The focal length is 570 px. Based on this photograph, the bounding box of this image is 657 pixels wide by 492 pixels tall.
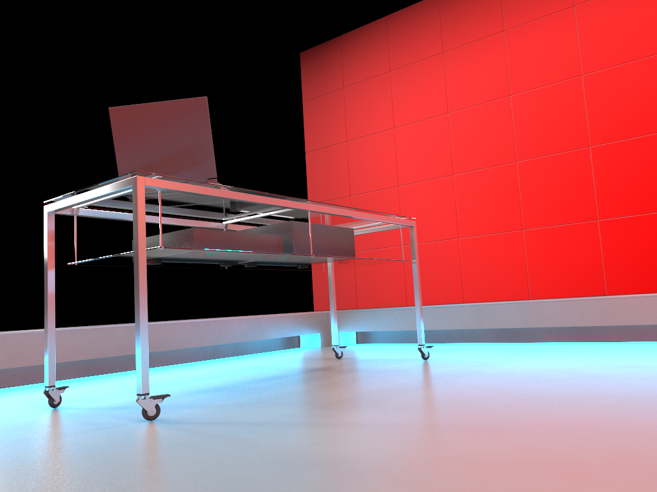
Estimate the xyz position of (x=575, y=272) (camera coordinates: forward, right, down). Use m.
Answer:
(3.84, 1.66, 0.18)

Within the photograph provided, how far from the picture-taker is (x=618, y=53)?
3739 millimetres

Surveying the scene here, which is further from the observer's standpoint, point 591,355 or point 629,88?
point 629,88

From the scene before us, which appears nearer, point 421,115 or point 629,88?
point 629,88

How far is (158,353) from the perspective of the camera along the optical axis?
10.6 feet

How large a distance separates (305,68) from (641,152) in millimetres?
3086

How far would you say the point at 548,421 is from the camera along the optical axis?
125 cm

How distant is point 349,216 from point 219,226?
0.58 meters

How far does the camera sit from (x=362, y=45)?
5046 mm

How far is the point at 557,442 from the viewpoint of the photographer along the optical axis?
42.2 inches

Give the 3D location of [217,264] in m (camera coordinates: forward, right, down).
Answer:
(2.30, -0.45, 0.08)

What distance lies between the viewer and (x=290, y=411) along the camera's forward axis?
156 cm

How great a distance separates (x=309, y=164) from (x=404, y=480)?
4624mm

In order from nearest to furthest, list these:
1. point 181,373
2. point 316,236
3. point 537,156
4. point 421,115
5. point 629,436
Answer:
point 629,436, point 316,236, point 181,373, point 537,156, point 421,115

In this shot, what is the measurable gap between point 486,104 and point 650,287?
1731 mm

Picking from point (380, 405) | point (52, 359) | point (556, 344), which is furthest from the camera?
point (556, 344)

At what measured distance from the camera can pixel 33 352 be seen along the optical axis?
98.2 inches

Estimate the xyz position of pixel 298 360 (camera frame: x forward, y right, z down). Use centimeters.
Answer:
(308, -16, 62)

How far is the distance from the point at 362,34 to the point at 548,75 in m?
1.77

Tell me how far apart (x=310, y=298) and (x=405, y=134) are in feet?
5.56

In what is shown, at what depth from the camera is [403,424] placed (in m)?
1.31

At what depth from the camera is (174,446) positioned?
4.02 feet

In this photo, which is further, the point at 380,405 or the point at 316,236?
the point at 316,236
